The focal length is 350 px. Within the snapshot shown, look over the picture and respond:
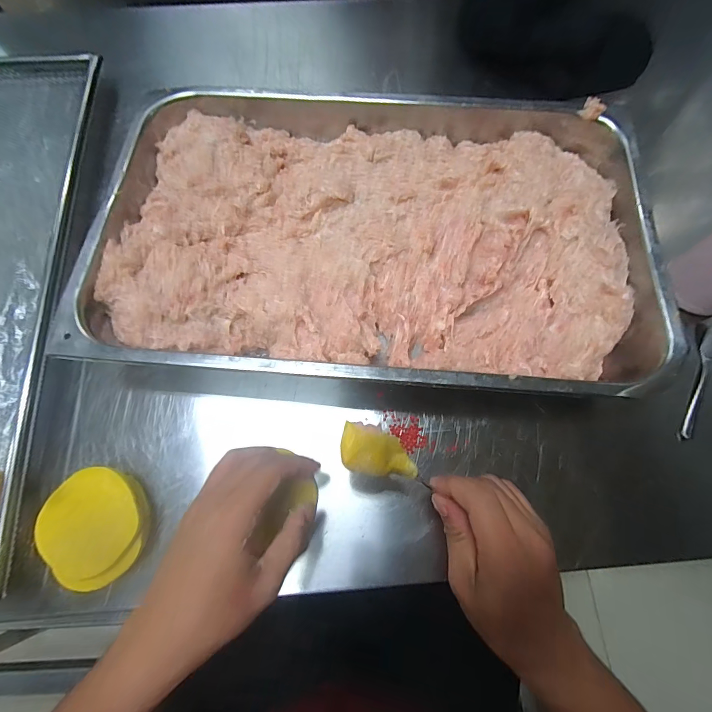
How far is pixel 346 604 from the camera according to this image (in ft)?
1.296

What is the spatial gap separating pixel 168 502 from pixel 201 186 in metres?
0.309

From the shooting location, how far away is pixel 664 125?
1.401 meters

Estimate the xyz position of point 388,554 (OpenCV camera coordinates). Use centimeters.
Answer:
(2.9, 17.8, 31.7)

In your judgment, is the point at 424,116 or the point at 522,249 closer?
the point at 522,249

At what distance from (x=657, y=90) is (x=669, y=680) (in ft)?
7.795

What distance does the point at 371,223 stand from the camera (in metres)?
0.363

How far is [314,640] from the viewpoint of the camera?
14.92 inches

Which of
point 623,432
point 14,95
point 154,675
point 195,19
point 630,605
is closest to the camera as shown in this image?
point 154,675

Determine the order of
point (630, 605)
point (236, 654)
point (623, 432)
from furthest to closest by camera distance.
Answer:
1. point (630, 605)
2. point (623, 432)
3. point (236, 654)

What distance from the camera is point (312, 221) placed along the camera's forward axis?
0.361 metres

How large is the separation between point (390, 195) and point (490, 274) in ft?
0.430

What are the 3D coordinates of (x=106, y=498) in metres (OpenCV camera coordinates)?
(-0.204, 0.117, 0.291)

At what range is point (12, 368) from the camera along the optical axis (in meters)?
0.346

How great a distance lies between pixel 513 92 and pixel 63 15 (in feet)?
4.939

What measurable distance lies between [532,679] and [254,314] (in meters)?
0.343

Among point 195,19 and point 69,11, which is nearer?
point 195,19

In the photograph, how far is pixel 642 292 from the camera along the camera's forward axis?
0.327 meters

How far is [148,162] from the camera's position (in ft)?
1.262

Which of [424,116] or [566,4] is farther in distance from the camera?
[566,4]

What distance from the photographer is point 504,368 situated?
0.316 m

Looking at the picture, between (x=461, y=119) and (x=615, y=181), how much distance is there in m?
0.178

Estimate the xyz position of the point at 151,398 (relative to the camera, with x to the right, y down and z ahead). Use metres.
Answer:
(-0.200, 0.042, 0.347)
